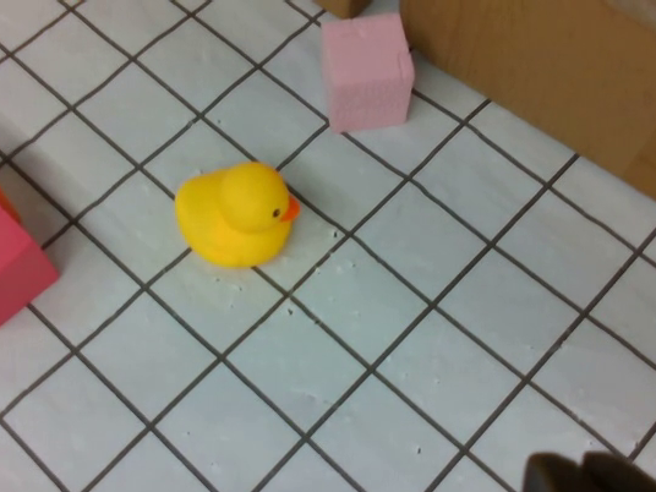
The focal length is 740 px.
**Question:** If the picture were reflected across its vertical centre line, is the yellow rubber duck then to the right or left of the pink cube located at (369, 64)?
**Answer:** Right.

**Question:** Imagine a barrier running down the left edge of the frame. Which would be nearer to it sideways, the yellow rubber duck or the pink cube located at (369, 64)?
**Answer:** The yellow rubber duck.

